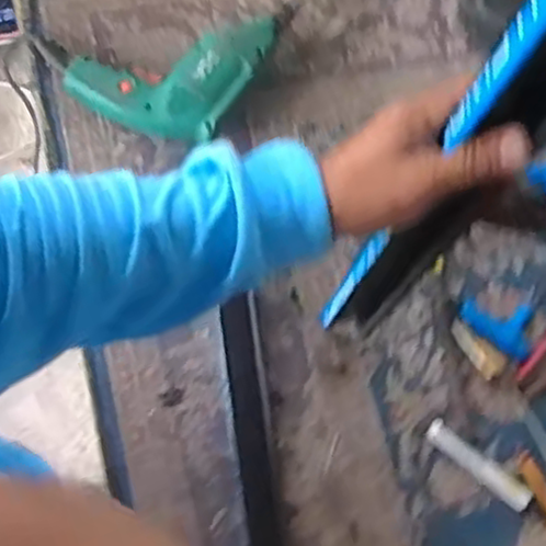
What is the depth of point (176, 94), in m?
0.808
